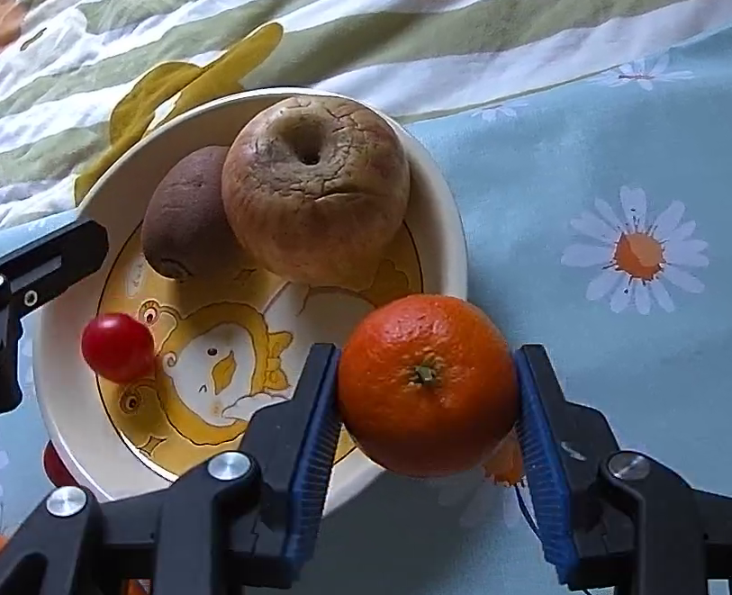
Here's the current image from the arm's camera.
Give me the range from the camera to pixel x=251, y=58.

approx. 21.7 inches

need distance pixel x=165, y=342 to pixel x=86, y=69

approx. 25.8 inches

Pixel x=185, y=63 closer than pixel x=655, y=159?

no

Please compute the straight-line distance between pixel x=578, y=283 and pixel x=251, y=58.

approx. 18.7 inches

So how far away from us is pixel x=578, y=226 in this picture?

approx. 8.7 inches

